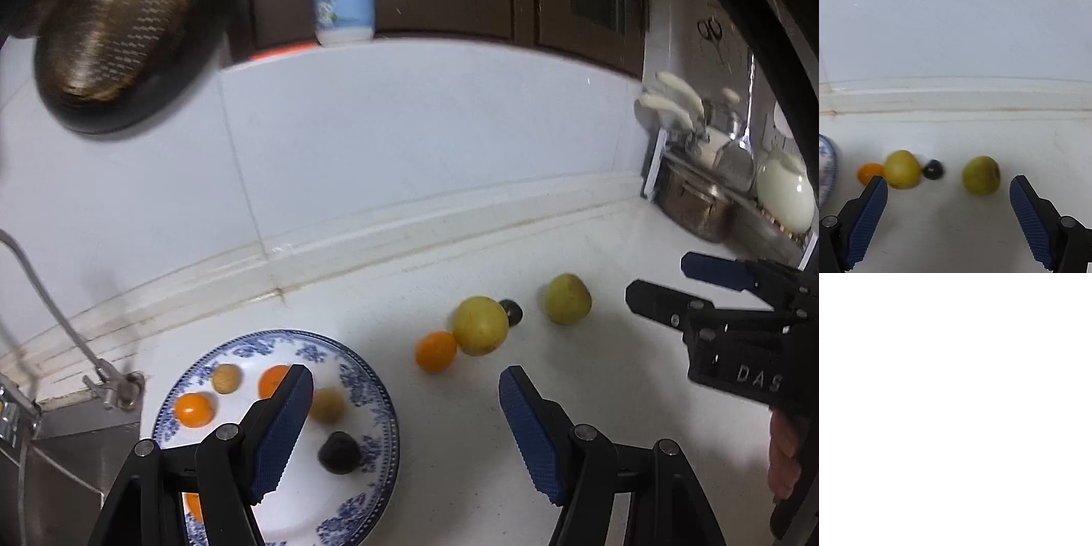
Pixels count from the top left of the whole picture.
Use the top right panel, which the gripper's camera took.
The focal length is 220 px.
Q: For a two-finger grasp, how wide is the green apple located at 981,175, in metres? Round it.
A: 0.05 m
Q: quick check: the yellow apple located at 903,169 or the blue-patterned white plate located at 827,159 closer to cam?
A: the yellow apple
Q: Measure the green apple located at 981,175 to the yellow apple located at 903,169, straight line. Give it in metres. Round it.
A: 0.09 m
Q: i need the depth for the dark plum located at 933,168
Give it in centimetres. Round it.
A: 27 cm
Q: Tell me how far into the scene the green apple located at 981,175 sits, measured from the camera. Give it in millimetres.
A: 237 mm
